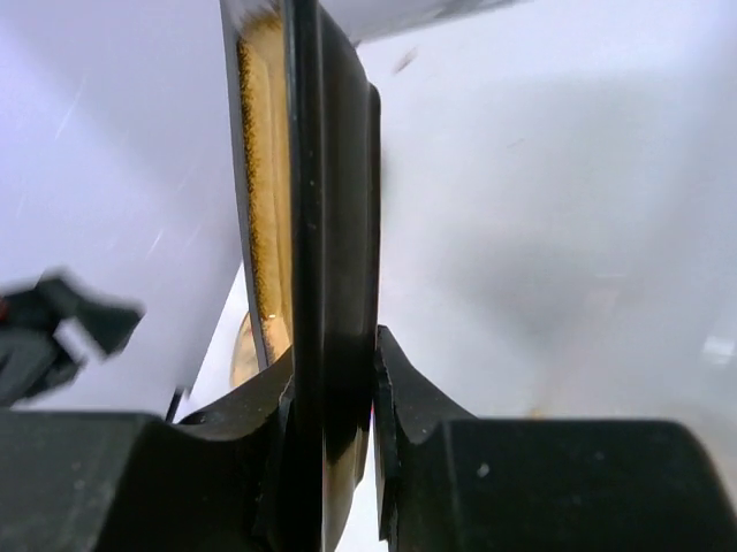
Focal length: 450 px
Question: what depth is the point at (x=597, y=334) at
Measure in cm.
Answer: 34.4

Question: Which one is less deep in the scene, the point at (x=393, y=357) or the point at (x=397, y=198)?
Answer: point at (x=393, y=357)

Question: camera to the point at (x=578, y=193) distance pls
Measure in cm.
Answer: 38.6

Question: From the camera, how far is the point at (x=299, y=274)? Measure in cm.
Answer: 8.2

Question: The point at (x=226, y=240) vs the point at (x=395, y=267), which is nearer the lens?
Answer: point at (x=395, y=267)

